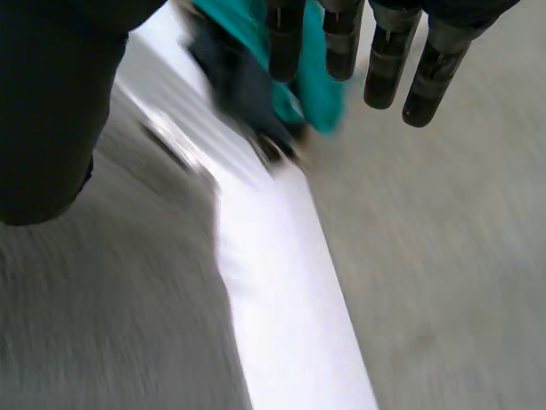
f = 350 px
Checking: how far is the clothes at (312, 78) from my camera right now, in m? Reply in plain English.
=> From the viewpoint of this photo, the clothes at (312, 78) is 0.59 metres away.
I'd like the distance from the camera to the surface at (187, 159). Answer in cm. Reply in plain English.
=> From the lens, the surface at (187, 159) is about 34 centimetres away.
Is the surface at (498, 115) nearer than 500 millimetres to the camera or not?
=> No.
